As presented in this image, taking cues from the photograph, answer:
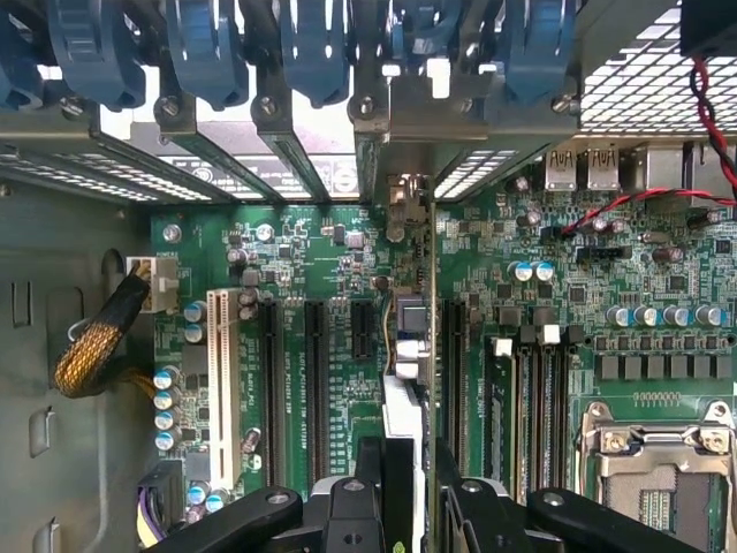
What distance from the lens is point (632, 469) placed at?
20.3 centimetres

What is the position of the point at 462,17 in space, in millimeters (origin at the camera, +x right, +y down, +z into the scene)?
(18, -49, 84)

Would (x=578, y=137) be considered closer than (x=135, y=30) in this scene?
No

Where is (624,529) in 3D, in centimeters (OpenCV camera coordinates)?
(4.8, 4.6, 8.4)

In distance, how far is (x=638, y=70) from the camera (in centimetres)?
11.2

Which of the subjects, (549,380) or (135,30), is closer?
(135,30)

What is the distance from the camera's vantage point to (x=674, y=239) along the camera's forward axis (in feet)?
0.671

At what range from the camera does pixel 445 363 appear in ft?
0.673

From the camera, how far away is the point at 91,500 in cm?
17.1

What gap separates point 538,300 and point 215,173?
0.147m

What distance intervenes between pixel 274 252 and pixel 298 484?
10.7 cm

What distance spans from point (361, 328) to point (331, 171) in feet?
0.237

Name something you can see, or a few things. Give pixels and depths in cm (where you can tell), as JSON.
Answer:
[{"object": "gpu", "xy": [409, 347]}, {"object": "blue clips", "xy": [289, 47], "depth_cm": 7.9}, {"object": "vented slot covers", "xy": [484, 173], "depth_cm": 13.9}]

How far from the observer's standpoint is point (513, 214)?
204 mm

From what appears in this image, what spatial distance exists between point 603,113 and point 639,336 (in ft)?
0.366

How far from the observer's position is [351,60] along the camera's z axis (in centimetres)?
9.0

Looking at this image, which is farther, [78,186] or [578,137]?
[578,137]

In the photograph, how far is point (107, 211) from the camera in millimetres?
183
